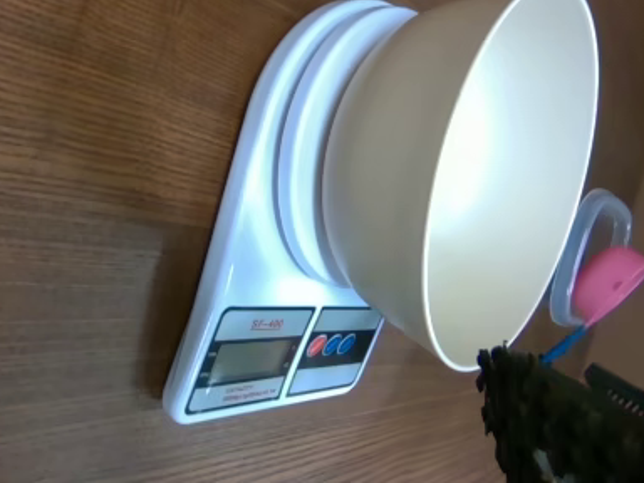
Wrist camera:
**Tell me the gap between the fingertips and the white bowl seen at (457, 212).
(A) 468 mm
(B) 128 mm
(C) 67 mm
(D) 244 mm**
(D)

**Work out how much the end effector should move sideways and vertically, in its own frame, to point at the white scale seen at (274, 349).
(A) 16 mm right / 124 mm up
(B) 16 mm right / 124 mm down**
(B)

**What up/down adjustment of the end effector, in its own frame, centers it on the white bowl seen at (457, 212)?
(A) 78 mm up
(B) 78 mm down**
(B)

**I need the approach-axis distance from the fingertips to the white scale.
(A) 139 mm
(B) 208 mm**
(A)

